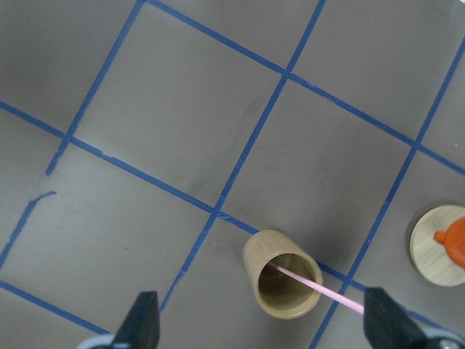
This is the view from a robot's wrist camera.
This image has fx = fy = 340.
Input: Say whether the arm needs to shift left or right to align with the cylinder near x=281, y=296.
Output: Right.
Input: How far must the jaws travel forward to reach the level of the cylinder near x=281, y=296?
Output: 28 centimeters.
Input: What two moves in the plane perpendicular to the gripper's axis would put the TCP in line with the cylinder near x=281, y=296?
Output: 5 centimeters to the right, 13 centimeters down.
